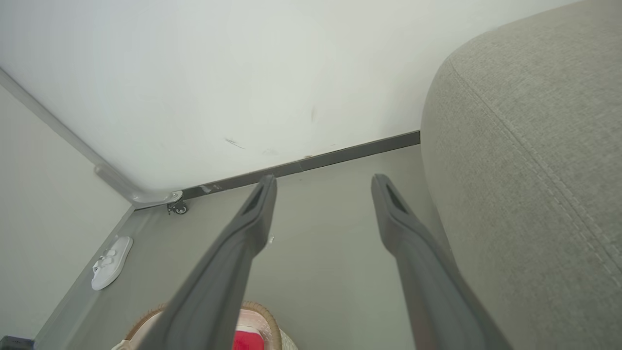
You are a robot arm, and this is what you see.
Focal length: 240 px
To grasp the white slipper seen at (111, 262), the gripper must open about 7.4 centimetres.
